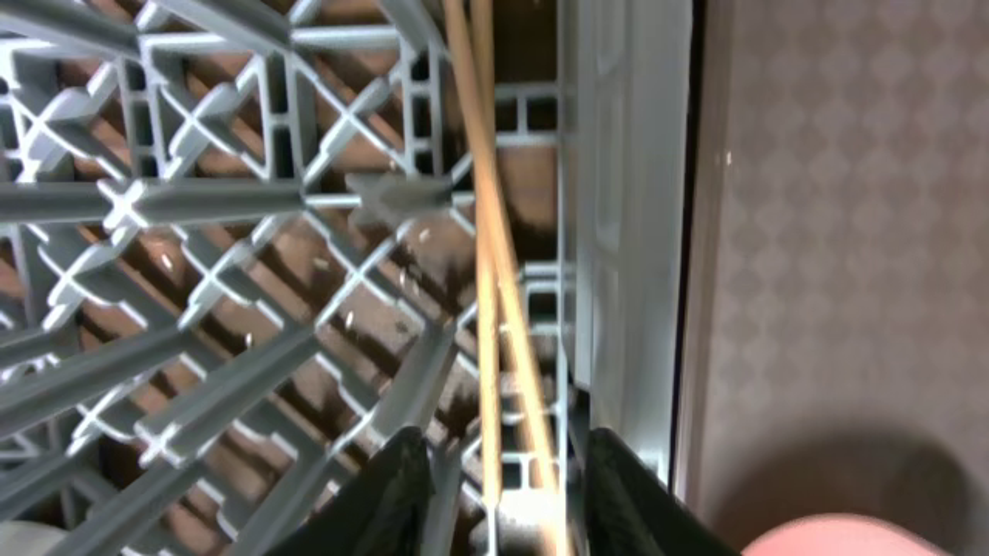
- the thin wooden chopstick at (492, 216) depth along approach from the fingertips: 0.09 metres
- Image up/down needed from the gripper's centerline for the thin wooden chopstick at (492, 216): up
